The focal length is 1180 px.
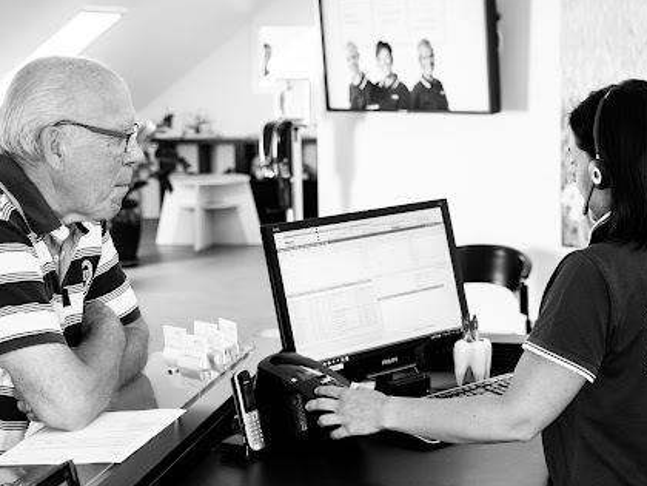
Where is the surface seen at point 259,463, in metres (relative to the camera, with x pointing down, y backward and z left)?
(0.41, -2.22, 0.12)

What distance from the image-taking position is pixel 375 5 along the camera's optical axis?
592cm

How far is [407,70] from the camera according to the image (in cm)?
590

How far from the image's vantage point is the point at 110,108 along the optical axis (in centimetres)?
209

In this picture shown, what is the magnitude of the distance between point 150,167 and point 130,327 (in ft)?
30.0

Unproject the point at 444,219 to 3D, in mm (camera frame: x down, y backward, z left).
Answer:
(-58, -2983, -303)

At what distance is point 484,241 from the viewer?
5850mm

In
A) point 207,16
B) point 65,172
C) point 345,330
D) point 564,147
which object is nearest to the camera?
point 65,172

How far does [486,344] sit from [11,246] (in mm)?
1294

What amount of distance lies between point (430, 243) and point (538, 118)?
279 cm

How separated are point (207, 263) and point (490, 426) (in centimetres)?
912

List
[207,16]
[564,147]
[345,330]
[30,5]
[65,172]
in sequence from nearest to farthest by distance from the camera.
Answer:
[65,172] < [345,330] < [564,147] < [30,5] < [207,16]

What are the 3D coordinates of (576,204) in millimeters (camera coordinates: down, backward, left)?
(-175, -5420, -1151)

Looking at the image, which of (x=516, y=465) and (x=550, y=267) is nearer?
(x=516, y=465)

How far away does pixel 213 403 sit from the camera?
241 cm

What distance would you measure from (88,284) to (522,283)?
3.17 meters

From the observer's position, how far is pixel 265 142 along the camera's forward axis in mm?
8522

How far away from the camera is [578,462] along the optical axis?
2.02 m

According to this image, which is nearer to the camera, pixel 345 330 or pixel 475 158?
pixel 345 330

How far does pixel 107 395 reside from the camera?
212 cm

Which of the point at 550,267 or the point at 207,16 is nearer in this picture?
the point at 550,267

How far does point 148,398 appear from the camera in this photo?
235 centimetres

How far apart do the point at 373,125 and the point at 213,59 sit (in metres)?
8.47
